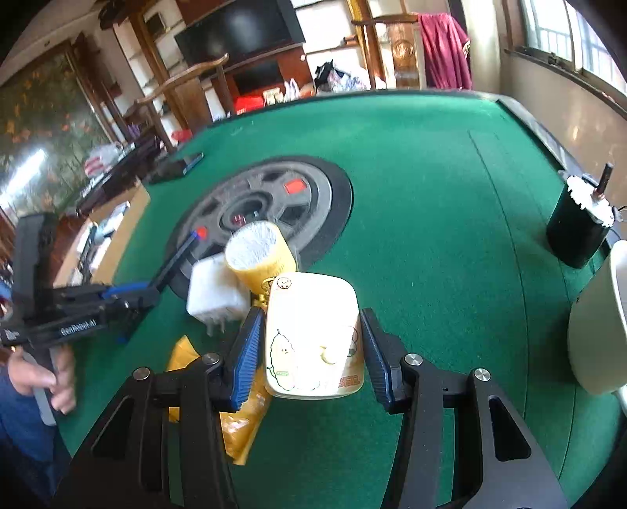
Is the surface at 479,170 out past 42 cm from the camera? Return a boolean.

false

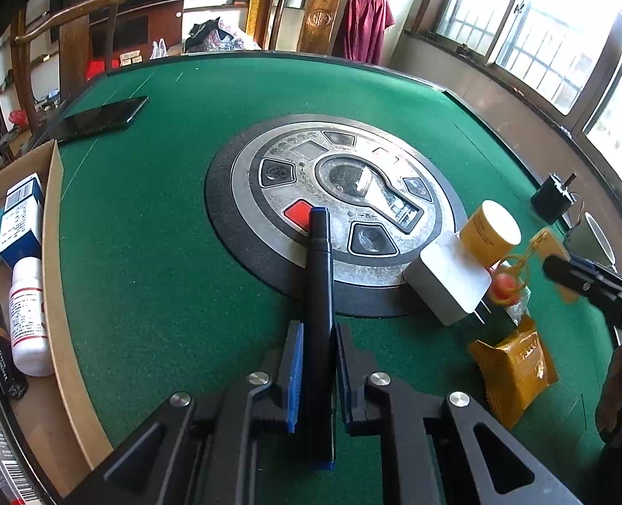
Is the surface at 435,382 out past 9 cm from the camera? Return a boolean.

true

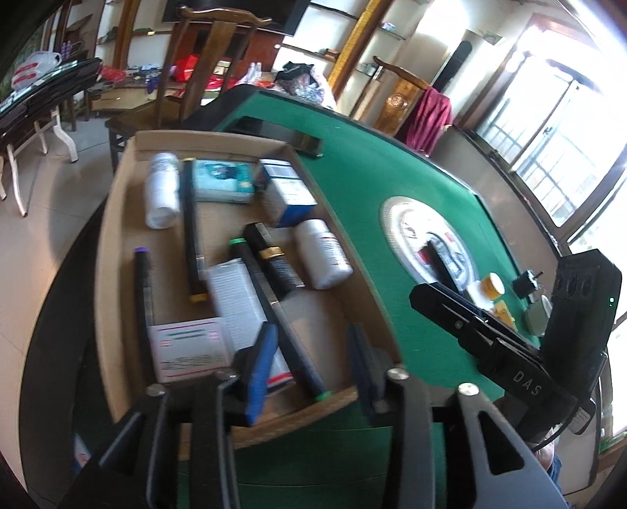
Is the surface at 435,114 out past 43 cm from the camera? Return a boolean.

true

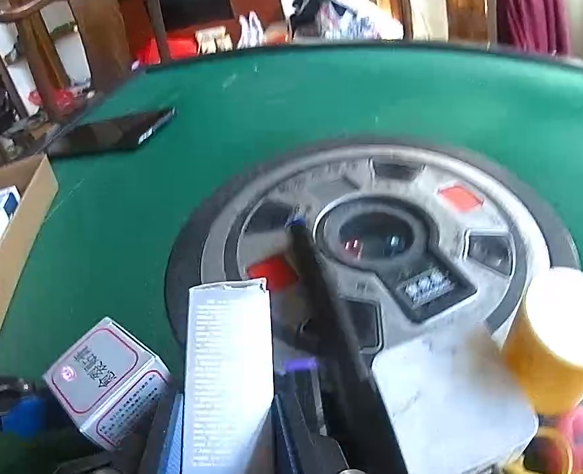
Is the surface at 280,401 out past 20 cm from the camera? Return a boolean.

false

